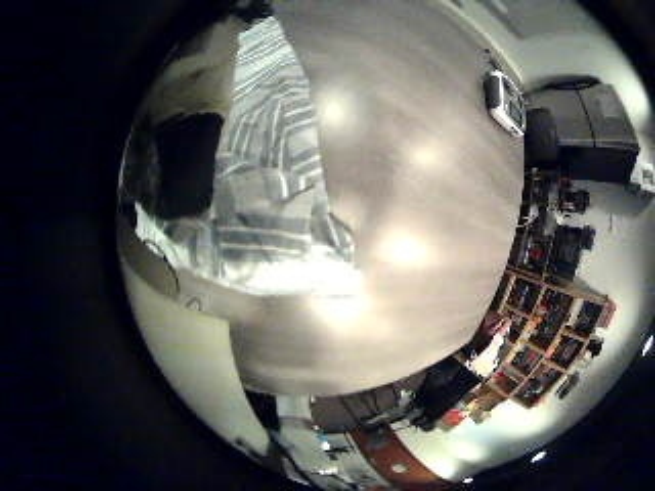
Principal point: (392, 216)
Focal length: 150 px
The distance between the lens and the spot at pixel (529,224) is 135.2 centimeters.
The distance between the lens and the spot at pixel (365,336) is 21.9 centimeters.
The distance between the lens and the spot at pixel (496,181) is 33.3 centimeters.
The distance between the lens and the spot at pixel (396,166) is 20.9 centimeters.
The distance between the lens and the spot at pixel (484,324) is 102.8 centimeters.
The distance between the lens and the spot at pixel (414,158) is 22.1 centimeters.
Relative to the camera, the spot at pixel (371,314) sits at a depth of 22.0 centimeters.
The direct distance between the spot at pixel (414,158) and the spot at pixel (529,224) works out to 187.3 centimeters.
